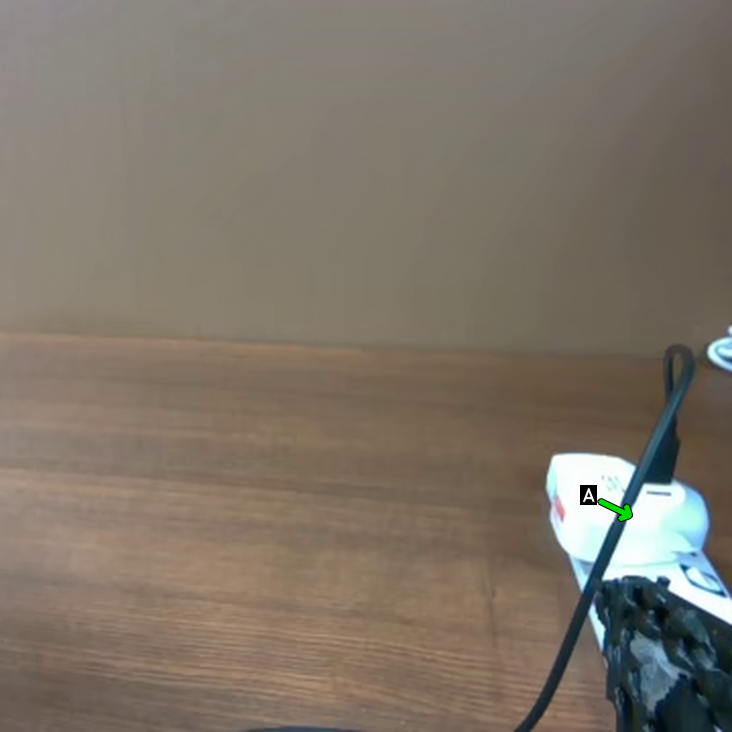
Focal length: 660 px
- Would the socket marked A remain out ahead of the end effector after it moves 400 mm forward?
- No
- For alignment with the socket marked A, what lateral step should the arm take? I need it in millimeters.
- Right by 162 mm
